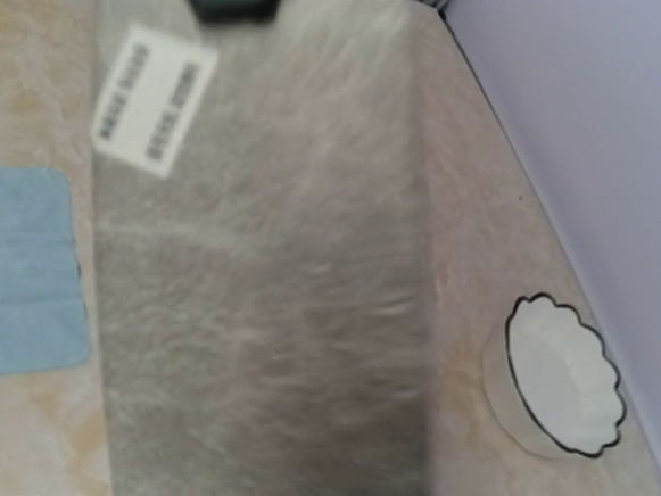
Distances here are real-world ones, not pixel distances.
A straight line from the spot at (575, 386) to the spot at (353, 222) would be 0.456 metres long.
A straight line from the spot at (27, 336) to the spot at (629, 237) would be 0.576 metres long.
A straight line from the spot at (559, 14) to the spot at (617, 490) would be 0.549 metres long.
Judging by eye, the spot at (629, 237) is 0.589 metres from the camera.
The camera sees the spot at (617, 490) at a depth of 0.463 metres.
